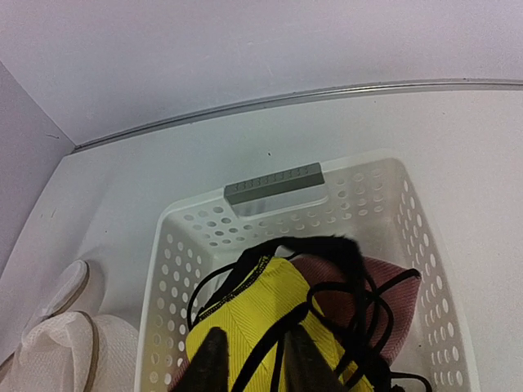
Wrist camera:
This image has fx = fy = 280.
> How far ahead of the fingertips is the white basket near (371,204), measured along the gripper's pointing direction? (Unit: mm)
137 millimetres
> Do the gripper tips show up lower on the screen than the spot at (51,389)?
no
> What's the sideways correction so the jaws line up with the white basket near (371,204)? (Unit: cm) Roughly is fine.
10 centimetres to the right
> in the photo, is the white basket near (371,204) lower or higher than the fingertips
higher
